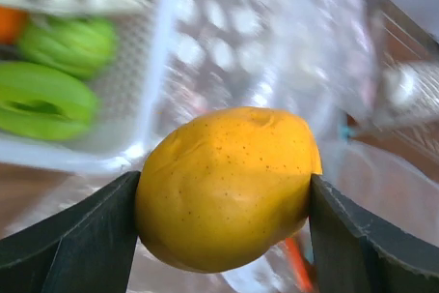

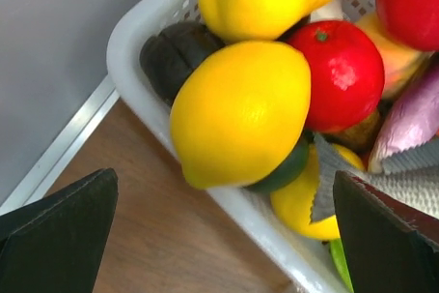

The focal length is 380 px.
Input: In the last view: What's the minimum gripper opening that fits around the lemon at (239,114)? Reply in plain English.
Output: Around 6.9 cm, I'd say.
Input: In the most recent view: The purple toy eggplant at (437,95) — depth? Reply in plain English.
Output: The depth is 27.6 cm.
